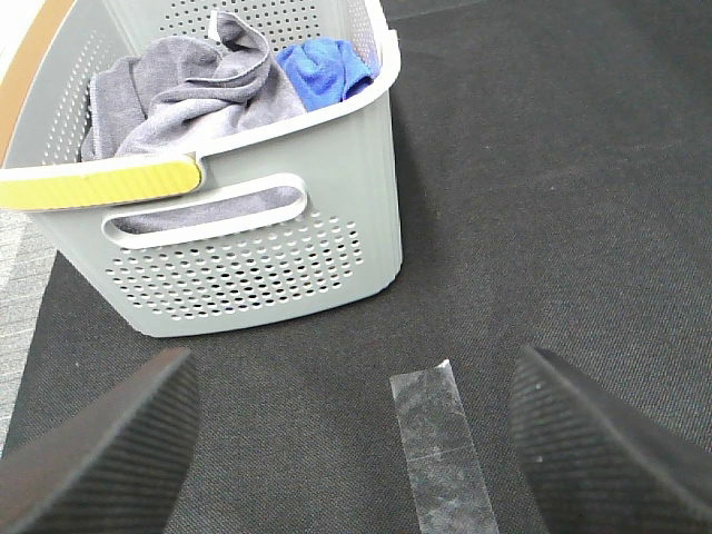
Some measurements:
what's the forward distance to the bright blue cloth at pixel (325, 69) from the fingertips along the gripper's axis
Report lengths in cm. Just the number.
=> 42.9
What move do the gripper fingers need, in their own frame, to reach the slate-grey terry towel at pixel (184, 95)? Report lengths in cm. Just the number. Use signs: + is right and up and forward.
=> -14.3, +2.2, +39.8
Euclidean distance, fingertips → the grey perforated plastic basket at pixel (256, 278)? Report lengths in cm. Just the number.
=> 27.4
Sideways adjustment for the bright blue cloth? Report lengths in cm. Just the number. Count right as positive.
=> -2.0
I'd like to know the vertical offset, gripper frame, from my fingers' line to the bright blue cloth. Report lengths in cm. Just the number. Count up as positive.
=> +4.2
